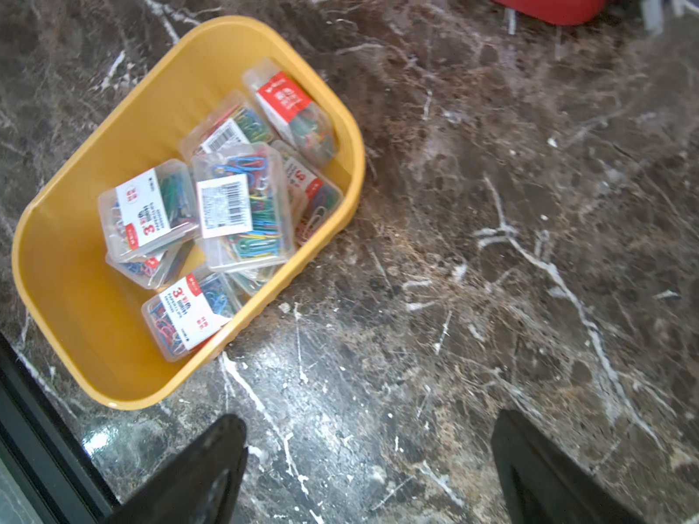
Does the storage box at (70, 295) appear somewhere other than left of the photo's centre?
no

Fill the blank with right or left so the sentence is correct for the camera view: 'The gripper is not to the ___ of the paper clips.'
left

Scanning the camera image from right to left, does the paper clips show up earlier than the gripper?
no

